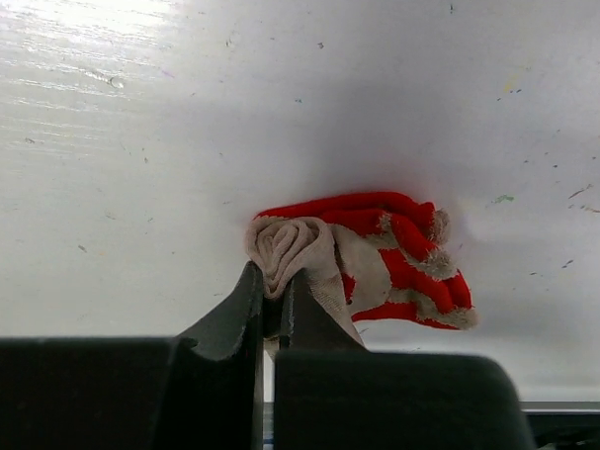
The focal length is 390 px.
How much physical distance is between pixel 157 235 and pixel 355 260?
0.080m

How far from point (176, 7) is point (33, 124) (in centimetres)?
5.9

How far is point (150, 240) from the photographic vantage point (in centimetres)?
15.7

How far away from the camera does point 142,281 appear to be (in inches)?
6.93

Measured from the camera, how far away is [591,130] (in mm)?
134

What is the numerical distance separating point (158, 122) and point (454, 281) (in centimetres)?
12.2

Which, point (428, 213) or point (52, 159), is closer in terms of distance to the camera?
point (52, 159)

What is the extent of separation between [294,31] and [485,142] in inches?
3.02

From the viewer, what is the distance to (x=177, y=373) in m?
0.037

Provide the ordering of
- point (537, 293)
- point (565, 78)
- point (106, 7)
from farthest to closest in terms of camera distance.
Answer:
point (537, 293)
point (565, 78)
point (106, 7)

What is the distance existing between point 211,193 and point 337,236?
0.167 ft

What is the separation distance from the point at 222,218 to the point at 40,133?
0.066m

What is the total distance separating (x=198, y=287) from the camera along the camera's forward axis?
0.182m

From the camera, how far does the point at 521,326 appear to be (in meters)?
0.235

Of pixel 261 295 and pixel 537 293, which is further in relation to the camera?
pixel 537 293

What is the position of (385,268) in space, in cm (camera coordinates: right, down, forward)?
(3.6, 1.8, 16.1)

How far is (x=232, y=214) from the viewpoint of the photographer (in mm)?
150

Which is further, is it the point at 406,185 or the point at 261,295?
the point at 406,185

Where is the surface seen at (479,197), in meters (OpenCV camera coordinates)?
(0.071, -0.011, 0.153)

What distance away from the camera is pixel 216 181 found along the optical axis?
13.8cm

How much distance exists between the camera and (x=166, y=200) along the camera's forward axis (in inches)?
5.60

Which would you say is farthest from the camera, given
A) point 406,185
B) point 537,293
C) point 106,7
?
point 537,293

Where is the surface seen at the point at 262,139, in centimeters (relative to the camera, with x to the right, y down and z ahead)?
(-1.2, -2.8, 12.7)
